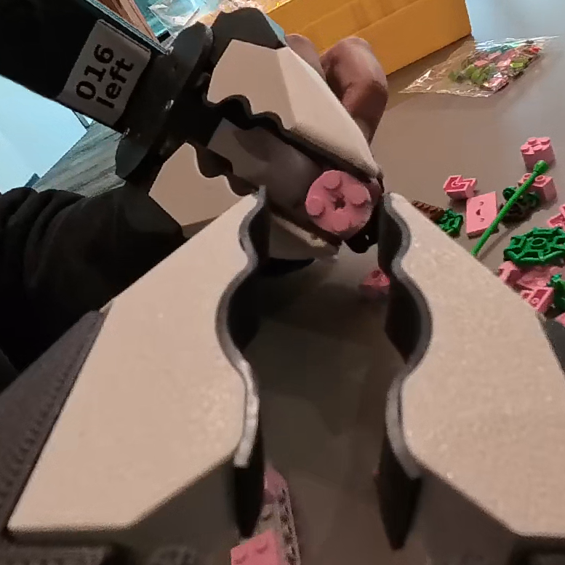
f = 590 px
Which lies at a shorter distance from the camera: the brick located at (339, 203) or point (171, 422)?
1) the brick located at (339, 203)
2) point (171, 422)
2
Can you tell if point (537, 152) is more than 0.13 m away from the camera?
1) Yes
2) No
1
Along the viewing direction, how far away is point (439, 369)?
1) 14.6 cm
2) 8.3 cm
2
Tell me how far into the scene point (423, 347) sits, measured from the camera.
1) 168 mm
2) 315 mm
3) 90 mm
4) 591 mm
3
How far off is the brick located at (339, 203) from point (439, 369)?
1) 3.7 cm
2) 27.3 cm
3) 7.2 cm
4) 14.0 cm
3
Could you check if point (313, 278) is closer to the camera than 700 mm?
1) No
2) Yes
2
